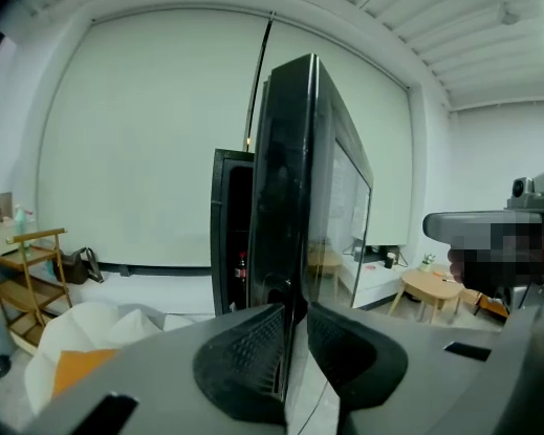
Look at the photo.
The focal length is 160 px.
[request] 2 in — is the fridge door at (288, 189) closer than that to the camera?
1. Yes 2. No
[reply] 2.
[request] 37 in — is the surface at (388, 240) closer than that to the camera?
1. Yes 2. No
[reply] 2.
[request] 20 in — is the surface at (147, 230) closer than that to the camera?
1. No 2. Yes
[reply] 1.
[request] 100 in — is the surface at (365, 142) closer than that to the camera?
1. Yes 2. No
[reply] 1.
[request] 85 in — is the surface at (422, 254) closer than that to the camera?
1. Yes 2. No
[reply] 1.
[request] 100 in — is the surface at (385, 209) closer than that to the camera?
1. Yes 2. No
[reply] 1.
